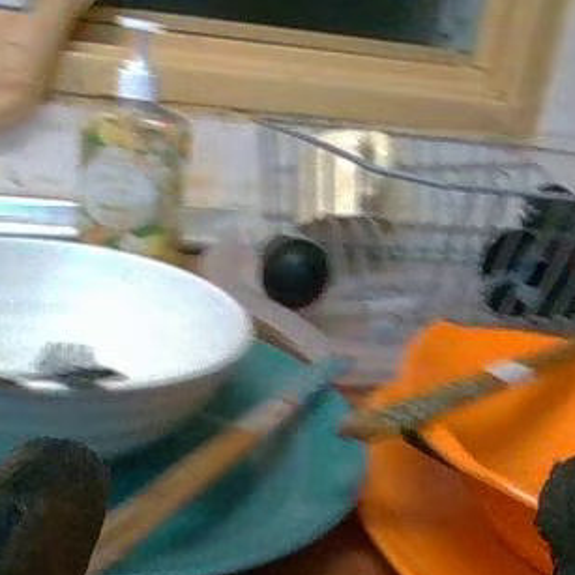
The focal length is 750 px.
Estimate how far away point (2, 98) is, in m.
0.620
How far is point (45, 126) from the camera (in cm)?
65.2
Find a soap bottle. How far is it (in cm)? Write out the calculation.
Pixel: (132, 143)
Opposite edges: (83, 133), (190, 144)
Size in pixels = √((190 - 83)² + (144 - 133)²) = 108 px
Actual size ≈ 7.8 cm
Distance = focal length · actual size / size in pixels = 750 · 7.8 / 108 = 54.2 cm
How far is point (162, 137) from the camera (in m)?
0.546
